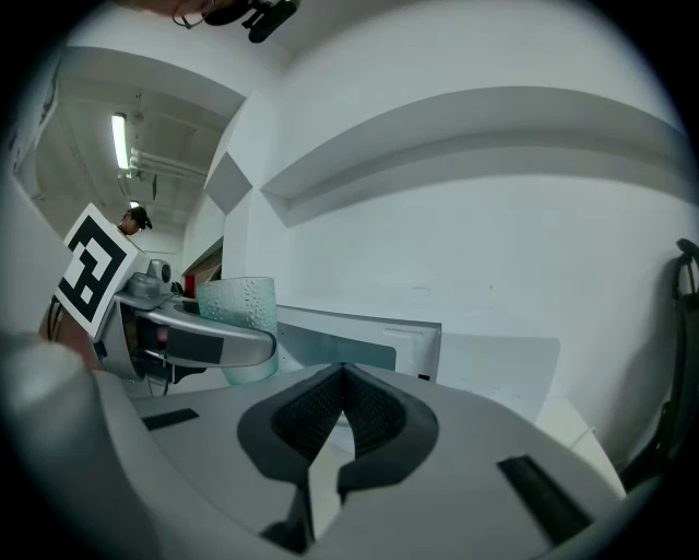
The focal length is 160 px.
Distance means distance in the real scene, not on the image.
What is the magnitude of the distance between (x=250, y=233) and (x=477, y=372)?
740mm

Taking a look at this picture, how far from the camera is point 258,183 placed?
1.972ft

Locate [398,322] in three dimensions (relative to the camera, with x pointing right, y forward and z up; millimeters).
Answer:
(49, 157, -41)

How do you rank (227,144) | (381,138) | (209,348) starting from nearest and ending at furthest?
(209,348) < (381,138) < (227,144)

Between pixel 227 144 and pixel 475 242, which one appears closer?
pixel 475 242

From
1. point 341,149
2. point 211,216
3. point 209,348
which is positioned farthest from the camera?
point 211,216

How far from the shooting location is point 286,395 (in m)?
0.063

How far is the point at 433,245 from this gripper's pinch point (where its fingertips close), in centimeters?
38.3

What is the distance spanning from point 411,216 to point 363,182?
213 mm

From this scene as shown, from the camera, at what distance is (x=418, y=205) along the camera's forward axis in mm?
404

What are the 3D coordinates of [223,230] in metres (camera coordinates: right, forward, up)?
(-0.896, 0.990, 0.361)

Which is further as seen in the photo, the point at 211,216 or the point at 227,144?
the point at 211,216

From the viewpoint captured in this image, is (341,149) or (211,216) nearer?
(341,149)

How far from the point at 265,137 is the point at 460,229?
0.905 metres

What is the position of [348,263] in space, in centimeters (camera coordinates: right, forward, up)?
(0.1, 52.8, 5.7)

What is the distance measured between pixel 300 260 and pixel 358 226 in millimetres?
289

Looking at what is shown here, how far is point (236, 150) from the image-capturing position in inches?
19.83

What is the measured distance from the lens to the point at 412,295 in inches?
16.31

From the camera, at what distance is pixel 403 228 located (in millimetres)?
429

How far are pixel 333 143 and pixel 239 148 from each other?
46.0 centimetres

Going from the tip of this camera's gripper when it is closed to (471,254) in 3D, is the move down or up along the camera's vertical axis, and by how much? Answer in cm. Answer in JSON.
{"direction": "up", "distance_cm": 11.5}

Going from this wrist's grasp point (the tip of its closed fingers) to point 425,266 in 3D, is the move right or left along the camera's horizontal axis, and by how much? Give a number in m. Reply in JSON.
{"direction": "right", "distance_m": 0.202}

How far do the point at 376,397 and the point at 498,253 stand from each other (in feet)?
1.367

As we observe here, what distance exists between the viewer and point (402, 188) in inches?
16.86

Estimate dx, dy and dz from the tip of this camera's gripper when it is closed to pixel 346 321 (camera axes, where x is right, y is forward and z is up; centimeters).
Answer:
(0.5, 8.5, 0.5)

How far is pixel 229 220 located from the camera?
0.745m

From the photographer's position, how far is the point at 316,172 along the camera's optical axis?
0.543 metres
